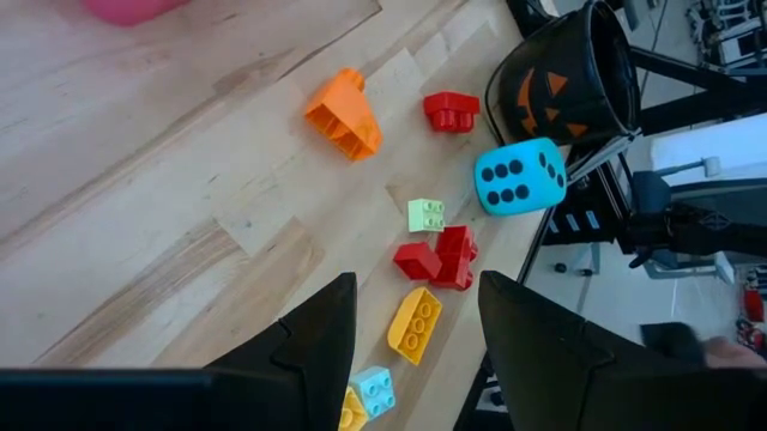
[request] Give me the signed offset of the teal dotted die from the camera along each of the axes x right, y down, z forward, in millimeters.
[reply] (148, -48, 434)
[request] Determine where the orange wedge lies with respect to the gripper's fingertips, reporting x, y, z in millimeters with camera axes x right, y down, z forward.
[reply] (-44, -102, 205)
